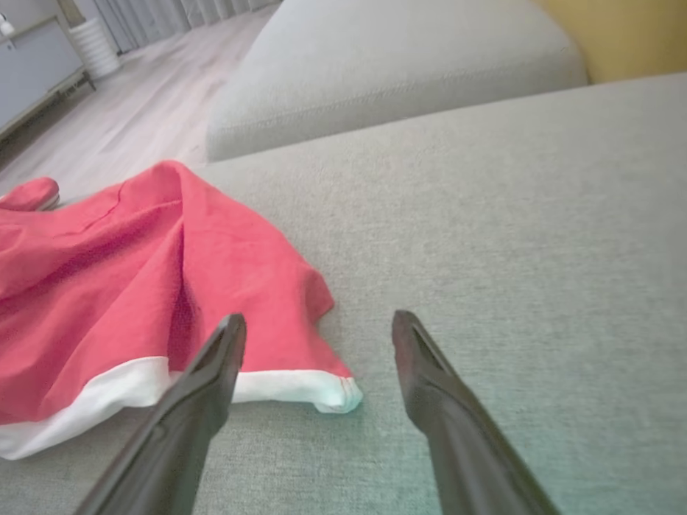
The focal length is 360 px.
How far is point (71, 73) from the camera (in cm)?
239.7
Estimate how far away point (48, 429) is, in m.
0.176
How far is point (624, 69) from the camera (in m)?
0.415
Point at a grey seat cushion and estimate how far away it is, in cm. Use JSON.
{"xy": [363, 63], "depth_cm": 50.7}
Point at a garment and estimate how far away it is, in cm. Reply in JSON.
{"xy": [82, 293], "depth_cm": 19.7}
